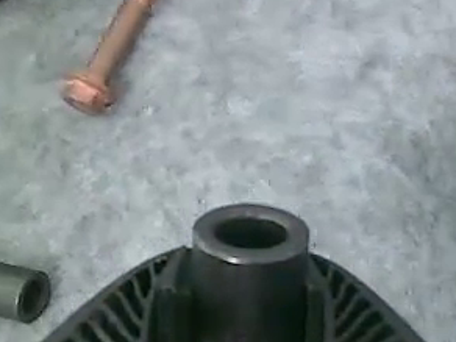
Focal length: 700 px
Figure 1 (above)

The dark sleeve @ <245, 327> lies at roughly 11.9 cm from the camera.
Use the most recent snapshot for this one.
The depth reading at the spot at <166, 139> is 25.8 cm.
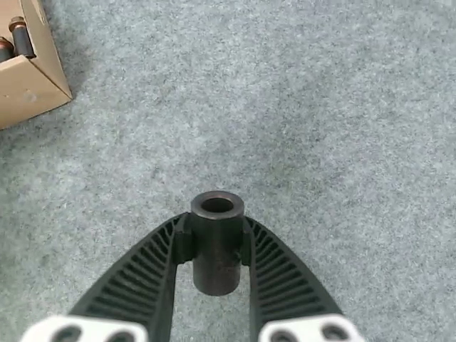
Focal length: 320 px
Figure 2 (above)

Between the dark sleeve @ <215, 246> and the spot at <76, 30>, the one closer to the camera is the dark sleeve @ <215, 246>.
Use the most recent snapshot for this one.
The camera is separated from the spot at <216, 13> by 33.3 cm.
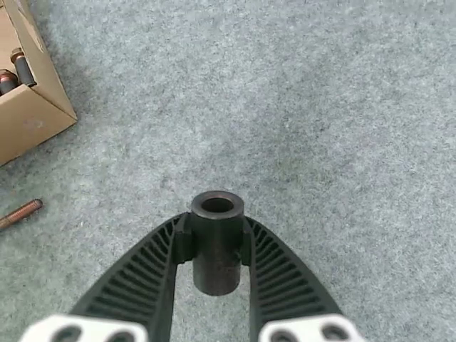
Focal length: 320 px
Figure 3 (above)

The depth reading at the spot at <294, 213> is 26.8 cm.
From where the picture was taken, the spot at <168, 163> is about 29.2 cm away.
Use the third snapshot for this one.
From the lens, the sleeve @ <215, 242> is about 12.3 cm away.
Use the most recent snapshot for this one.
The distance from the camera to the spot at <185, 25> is 33.4 cm.
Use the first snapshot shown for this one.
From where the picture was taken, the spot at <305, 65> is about 25.1 cm away.
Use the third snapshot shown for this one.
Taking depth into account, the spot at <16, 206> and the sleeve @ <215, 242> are 25.9 cm apart.
